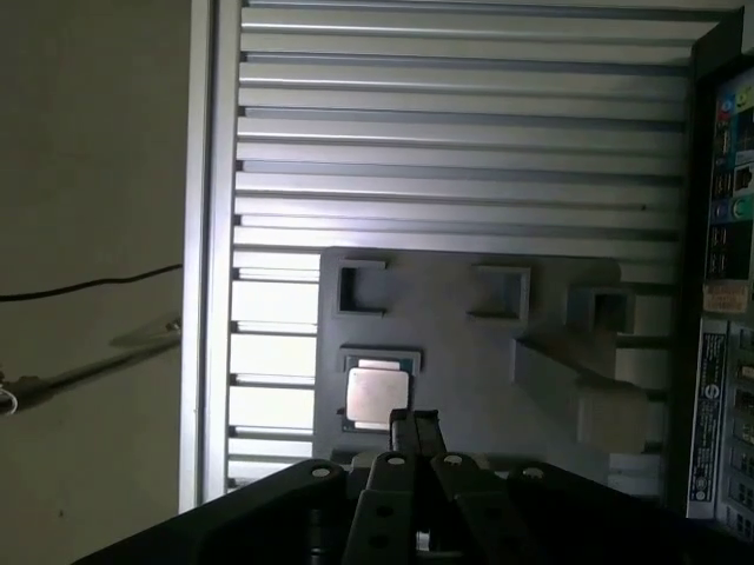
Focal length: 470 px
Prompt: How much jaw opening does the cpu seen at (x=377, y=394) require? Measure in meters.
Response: about 0.043 meters

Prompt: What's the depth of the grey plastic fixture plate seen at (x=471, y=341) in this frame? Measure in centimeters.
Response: about 33.8 centimeters

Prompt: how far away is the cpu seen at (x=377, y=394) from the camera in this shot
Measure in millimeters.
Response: about 325 millimeters

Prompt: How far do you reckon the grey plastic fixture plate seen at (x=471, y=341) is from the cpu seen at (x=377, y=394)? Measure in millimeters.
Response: about 78 millimeters

